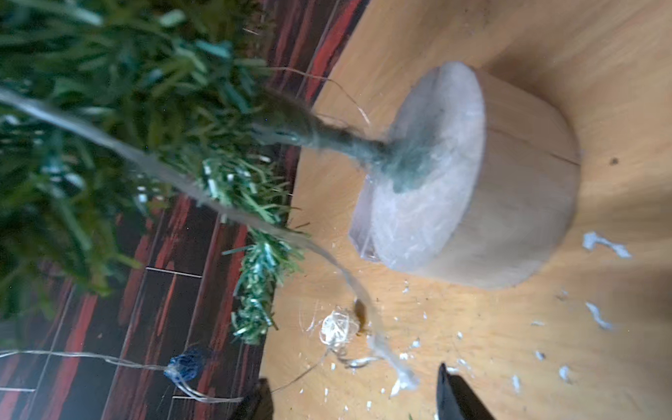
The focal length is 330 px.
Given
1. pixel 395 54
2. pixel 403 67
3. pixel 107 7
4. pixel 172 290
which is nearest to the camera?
pixel 107 7

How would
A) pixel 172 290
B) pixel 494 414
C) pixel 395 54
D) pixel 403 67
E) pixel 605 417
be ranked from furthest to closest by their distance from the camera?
1. pixel 172 290
2. pixel 395 54
3. pixel 403 67
4. pixel 494 414
5. pixel 605 417

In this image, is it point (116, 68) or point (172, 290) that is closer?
point (116, 68)

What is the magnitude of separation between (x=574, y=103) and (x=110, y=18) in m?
0.163

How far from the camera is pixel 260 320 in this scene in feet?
0.680

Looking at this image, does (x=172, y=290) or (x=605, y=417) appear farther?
(x=172, y=290)

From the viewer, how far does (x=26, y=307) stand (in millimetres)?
78

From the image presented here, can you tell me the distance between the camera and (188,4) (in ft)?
0.292

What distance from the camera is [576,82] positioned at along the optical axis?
13.7cm

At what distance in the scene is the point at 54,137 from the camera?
0.080 metres

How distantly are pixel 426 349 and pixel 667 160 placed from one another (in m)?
0.142

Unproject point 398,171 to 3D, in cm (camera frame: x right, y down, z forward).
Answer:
(2.9, -1.7, 15.0)

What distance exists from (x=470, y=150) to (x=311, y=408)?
0.328 metres

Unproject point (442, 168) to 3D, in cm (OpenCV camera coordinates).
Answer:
(4.3, -1.6, 13.0)

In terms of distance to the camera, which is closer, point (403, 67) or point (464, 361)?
point (464, 361)

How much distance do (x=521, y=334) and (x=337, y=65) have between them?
0.564 metres

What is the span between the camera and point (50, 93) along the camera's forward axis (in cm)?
7.9

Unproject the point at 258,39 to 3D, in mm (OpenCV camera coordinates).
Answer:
(-26, -53, 111)

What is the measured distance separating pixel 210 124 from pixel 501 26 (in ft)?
0.593

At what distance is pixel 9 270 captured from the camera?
0.075 m

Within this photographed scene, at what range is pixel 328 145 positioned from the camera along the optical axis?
0.143 metres

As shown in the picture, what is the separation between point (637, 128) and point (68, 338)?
2.863 ft

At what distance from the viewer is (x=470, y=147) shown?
0.119 m
